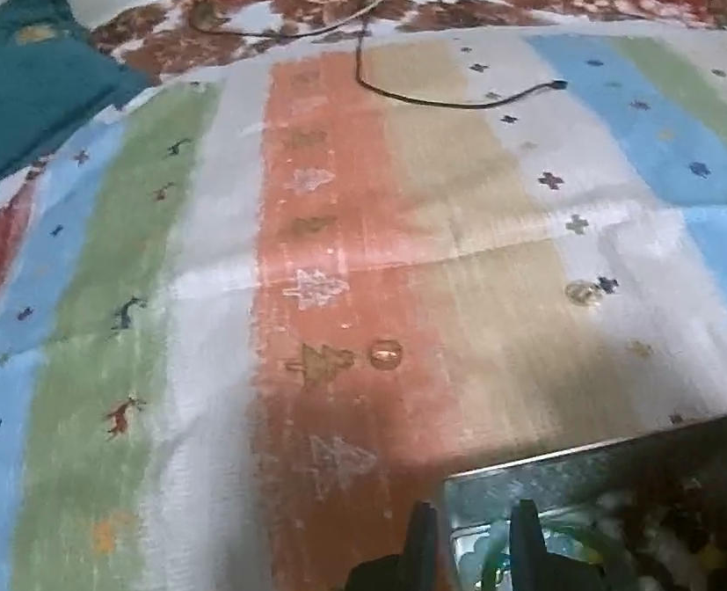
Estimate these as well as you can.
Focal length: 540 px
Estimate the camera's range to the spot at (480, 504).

20.8 cm.

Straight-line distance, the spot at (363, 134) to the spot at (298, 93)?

13.1 cm.

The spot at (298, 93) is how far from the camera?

56.7 cm.

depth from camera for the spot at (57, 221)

50.3 cm.

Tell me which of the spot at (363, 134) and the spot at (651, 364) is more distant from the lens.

The spot at (363, 134).

